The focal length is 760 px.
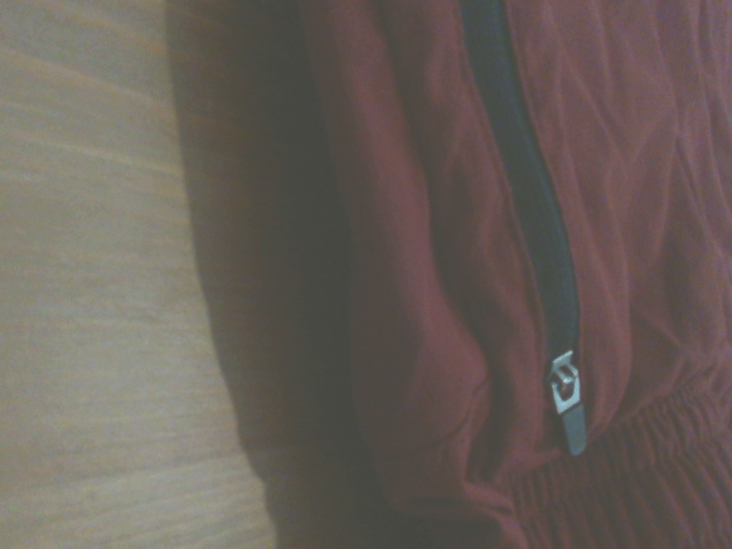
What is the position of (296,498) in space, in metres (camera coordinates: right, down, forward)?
(-0.012, 0.039, 0.133)

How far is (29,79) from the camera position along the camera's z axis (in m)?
0.10

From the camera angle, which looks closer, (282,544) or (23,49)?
(23,49)

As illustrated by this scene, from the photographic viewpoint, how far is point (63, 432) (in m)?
0.10

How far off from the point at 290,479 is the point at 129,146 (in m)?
0.06

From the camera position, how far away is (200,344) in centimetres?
11.7

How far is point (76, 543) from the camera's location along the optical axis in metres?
0.10

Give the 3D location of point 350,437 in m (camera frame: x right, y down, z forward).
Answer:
(-0.003, 0.031, 0.145)

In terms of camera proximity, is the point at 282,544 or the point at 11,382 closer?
the point at 11,382

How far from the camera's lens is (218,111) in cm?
12.0

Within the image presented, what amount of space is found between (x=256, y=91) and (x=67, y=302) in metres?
0.05

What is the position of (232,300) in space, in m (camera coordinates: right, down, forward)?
(-0.021, 0.004, 0.122)

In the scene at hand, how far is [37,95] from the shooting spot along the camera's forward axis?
0.10m

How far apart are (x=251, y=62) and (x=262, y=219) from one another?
0.03m

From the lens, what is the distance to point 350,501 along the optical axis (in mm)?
145

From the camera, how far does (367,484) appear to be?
149mm

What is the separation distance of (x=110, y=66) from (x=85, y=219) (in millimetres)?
22

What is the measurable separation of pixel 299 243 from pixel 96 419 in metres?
0.05

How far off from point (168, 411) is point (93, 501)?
1.6 cm

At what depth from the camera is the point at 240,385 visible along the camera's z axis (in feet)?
0.40
